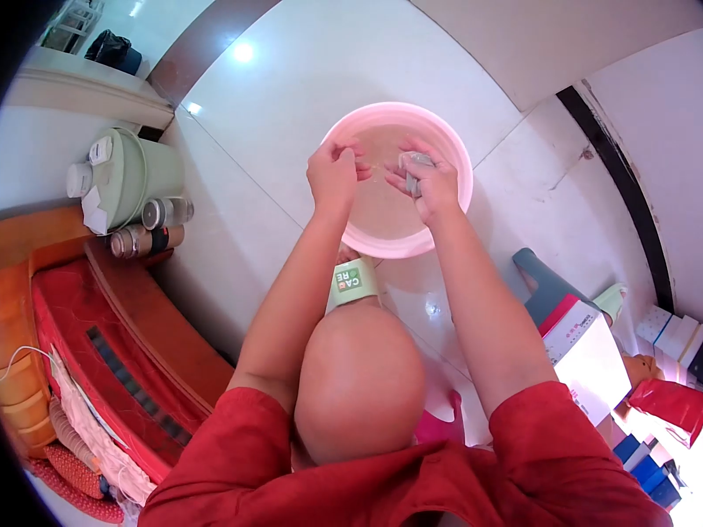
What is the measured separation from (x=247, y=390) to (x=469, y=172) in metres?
0.532

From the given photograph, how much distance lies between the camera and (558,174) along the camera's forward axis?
555 mm

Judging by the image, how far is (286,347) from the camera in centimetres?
27.8

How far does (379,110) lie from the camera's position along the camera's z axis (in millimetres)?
453

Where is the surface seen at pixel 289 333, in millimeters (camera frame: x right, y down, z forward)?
(-69, 76, 284)

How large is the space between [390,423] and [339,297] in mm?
423

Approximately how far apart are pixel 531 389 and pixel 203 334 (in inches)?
36.66

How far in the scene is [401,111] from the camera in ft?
1.463

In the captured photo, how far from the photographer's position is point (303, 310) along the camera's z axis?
29.5 centimetres

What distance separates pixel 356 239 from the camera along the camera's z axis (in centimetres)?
56.9

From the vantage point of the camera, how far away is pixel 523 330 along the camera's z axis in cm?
22.2

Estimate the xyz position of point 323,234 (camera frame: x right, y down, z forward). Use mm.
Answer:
(-31, -32, 300)

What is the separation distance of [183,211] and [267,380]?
2.083 feet

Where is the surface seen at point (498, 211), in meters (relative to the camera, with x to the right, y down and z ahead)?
(0.368, -0.134, 0.602)

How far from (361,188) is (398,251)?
0.550 feet

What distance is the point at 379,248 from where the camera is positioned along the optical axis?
0.560m

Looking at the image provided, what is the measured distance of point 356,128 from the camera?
505mm
